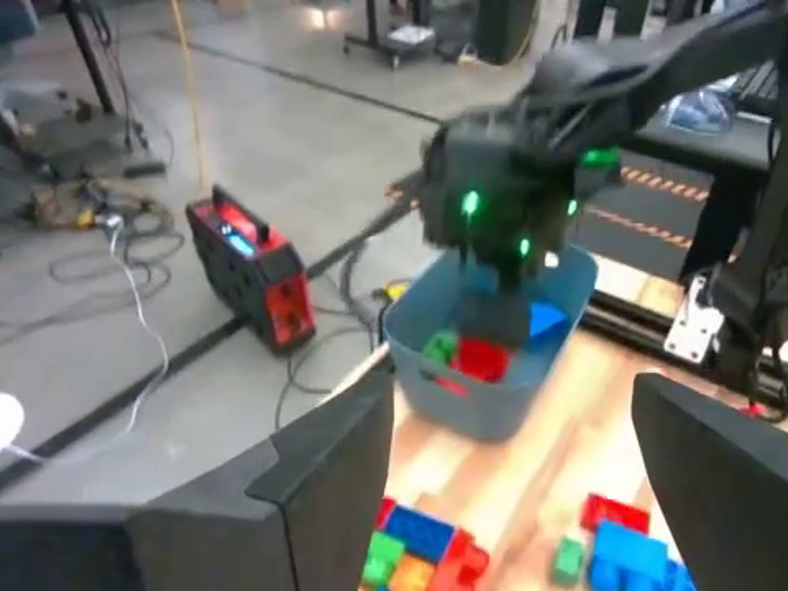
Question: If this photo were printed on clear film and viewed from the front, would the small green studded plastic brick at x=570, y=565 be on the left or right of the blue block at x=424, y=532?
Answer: Right

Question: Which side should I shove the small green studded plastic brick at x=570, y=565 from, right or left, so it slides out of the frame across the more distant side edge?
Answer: Right

